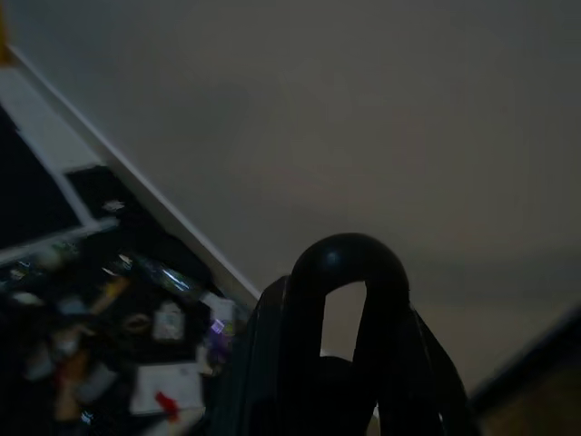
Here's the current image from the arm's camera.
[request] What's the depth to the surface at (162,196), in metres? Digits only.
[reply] 1.069
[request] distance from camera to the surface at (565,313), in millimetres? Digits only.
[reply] 447
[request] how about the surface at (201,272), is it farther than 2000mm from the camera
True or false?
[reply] False.
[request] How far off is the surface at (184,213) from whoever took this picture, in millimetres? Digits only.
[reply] 1015
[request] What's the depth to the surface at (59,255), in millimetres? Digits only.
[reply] 890
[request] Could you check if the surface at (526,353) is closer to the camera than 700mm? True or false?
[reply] True.
